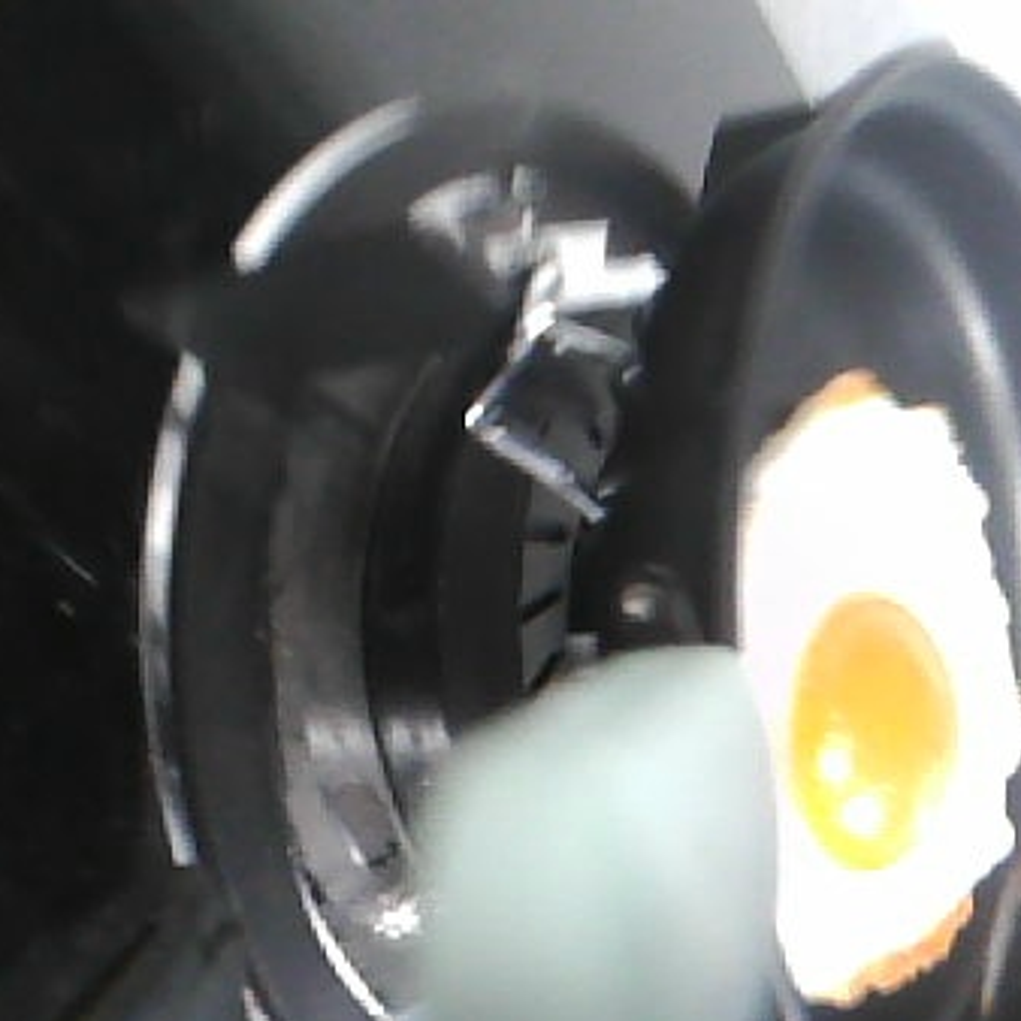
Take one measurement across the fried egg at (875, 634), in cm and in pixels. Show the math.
Actual size ~ 9.5 cm
Endpoints: (840, 377), (921, 970)
Size in pixels = sqrt((921 - 840)**2 + (970 - 377)**2) = 599 px
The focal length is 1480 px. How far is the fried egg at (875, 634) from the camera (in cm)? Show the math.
Depth = focal length * actual size / size in pixels = 1480 * 9.5 / 599 = 23.5 cm
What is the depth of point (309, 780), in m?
0.205
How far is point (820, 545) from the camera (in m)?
0.206
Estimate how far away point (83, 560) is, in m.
0.186
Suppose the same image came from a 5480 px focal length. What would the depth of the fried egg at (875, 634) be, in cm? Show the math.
Depth = focal length * actual size / size in pixels = 5480 * 9.5 / 599 = 86.9 cm
